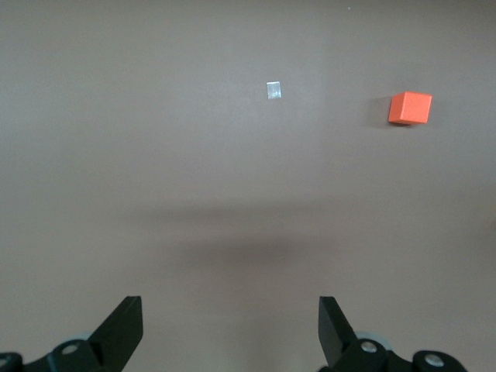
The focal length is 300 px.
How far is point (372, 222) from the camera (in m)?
0.603
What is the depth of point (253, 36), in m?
0.542
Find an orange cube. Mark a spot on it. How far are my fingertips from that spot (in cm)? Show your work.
Where the fingertips would meet: pixel (231, 302), depth: about 16.4 cm
Orange cube: pixel (411, 106), depth: about 51.8 cm
Forward = object depth - fingertip depth = 51.8 - 16.4 = 35.4 cm
Right of the fingertips: about 29.0 cm
Down from the fingertips: about -20.6 cm
Total distance = sqrt(forward^2 + right^2 + down^2) = sqrt(35.4^2 + 29.0^2 + (-20.6)^2) = 50.2 cm
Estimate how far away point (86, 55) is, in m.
0.542
